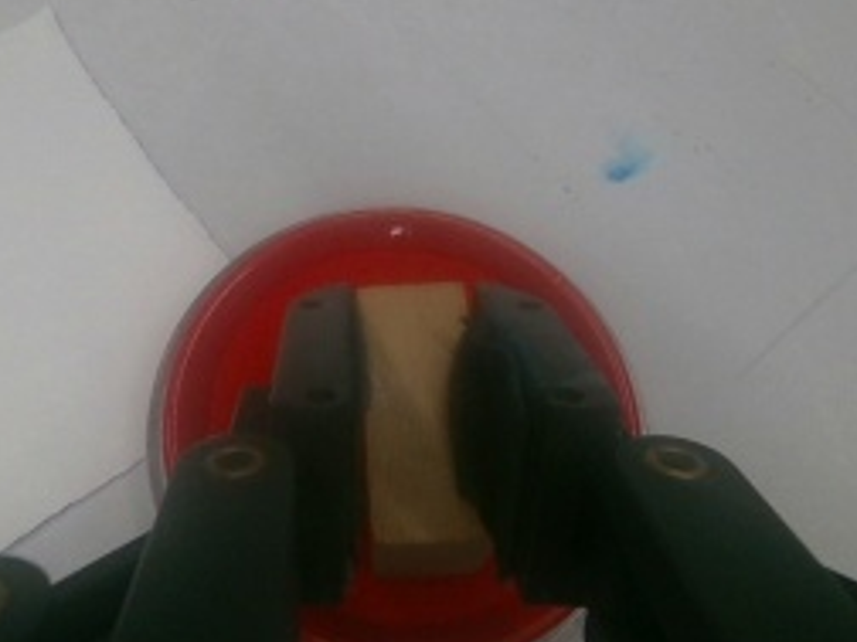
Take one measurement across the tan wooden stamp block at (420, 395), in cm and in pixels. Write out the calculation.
Actual span ≈ 3.9 cm
Opposite edges: (414, 287), (430, 575)
Apparent span = √((430 − 414)² + (575 − 287)²) = 288 px
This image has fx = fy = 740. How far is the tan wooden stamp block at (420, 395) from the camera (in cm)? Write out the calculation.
Depth = focal length × actual span / apparent span = 740 × 3.9 / 288 = 10.0 cm
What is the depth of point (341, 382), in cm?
8.1
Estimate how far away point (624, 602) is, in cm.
6.6
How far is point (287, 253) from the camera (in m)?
0.127
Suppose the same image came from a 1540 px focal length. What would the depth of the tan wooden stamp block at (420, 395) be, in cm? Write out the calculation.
Depth = focal length × actual span / apparent span = 1540 × 3.9 / 288 = 20.9 cm
